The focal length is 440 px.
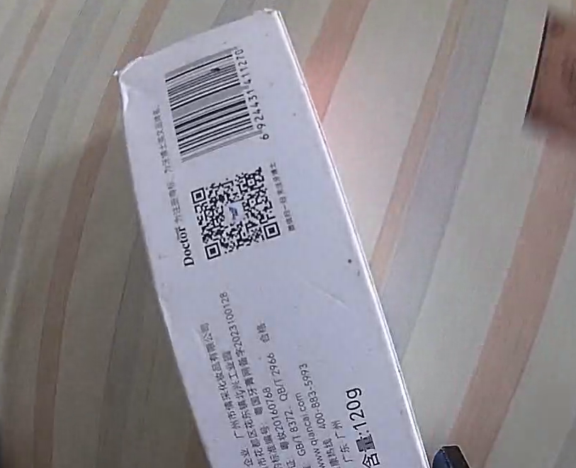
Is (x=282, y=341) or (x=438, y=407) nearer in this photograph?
(x=282, y=341)

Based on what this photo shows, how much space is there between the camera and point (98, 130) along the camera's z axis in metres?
0.20

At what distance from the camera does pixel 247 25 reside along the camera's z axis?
10.3cm

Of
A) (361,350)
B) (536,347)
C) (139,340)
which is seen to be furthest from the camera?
(139,340)

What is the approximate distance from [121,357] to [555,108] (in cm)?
21.1

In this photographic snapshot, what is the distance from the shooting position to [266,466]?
0.08m

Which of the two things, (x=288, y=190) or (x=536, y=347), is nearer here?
(x=288, y=190)

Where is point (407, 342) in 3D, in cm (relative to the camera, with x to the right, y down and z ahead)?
(4.3, 3.8, 15.1)

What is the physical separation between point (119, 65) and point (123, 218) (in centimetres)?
8.2

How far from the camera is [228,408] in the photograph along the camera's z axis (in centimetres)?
8.5

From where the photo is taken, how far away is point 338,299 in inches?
3.42

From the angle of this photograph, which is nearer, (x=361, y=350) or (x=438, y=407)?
(x=361, y=350)

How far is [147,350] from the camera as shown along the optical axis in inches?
6.91

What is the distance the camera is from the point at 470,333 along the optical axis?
146 millimetres

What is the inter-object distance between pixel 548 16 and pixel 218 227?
0.561 feet

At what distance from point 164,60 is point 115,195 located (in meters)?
0.10

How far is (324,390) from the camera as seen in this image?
3.30 inches

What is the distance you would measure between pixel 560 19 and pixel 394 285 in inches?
5.66

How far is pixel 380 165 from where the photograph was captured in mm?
163

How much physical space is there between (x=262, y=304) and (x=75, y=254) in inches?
5.65

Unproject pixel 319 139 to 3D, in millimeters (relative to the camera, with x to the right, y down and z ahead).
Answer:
(6, -21, 94)

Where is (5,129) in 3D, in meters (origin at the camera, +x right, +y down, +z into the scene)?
(-0.173, -0.075, 0.226)

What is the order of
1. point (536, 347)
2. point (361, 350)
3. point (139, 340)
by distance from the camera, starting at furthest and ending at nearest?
1. point (139, 340)
2. point (536, 347)
3. point (361, 350)
